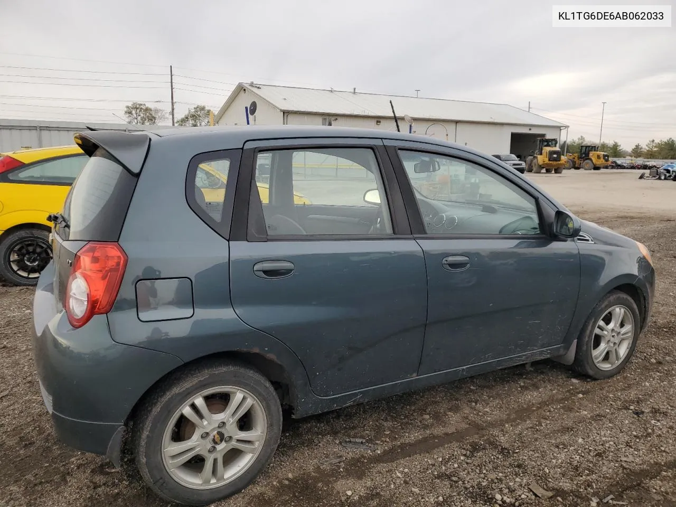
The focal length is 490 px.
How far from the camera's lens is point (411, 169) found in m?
2.78

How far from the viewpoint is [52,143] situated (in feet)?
63.9

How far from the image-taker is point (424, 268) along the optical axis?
2.64 metres

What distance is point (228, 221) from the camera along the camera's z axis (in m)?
2.25

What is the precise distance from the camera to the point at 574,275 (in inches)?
125

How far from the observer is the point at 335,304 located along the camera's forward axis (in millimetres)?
2416

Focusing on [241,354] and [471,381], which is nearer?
[241,354]

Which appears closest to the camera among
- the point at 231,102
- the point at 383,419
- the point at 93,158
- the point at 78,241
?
the point at 78,241

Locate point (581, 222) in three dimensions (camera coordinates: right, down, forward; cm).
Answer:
(170, -22, 341)

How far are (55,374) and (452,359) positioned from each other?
204 centimetres

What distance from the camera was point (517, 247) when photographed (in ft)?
9.71

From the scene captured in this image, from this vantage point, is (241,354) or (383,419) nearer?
(241,354)

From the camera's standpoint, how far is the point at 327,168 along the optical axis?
276 cm

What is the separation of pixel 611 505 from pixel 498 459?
554 millimetres

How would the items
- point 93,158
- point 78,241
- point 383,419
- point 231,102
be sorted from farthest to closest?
point 231,102 → point 383,419 → point 93,158 → point 78,241

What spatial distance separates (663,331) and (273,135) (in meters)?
4.19

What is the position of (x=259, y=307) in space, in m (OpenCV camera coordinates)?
(-0.36, 0.24, 2.24)

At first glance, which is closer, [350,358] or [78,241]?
[78,241]

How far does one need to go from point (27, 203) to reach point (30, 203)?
0.11 feet

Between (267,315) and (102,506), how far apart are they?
3.89ft

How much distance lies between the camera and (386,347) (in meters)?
2.63

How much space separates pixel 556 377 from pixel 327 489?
2109mm

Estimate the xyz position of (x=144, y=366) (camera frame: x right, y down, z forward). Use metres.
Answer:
(-0.81, 0.47, 2.04)
